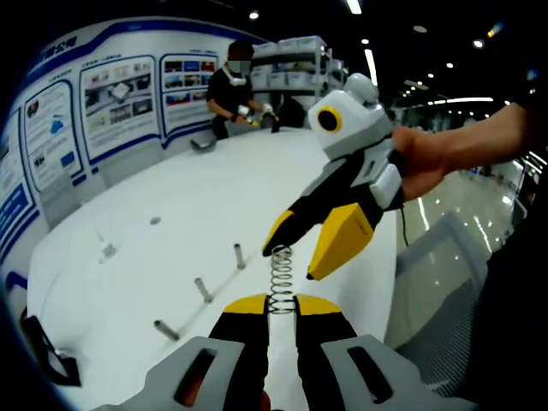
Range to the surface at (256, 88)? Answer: about 7.4 feet
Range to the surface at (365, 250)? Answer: about 1.2 feet
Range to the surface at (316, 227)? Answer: about 1.4 feet
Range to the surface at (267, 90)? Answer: about 7.1 feet
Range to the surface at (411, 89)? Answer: about 12.7 feet
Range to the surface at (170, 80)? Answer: about 5.0 feet
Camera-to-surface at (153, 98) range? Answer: about 4.7 feet
